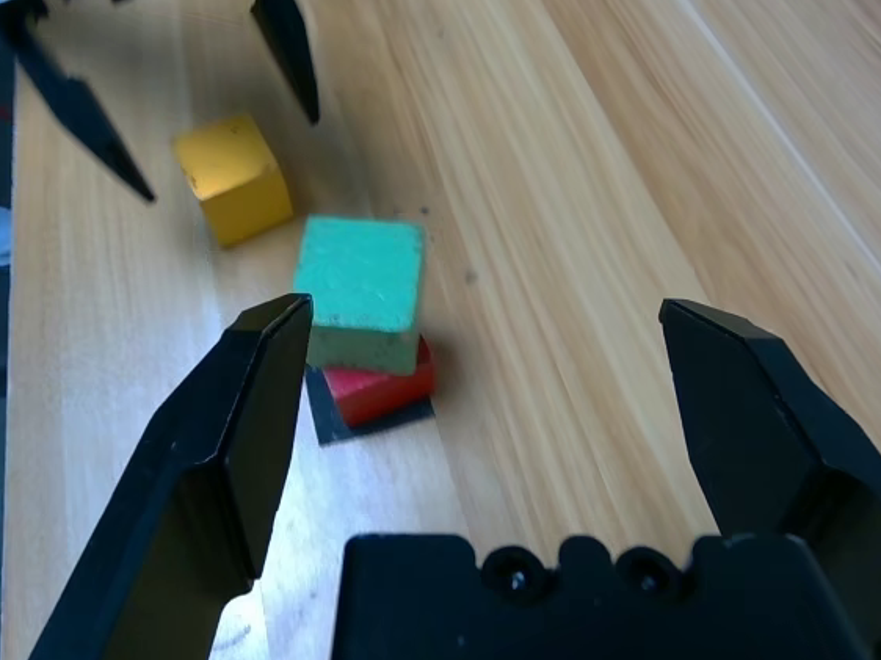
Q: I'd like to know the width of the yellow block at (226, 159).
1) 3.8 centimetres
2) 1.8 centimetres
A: 1)
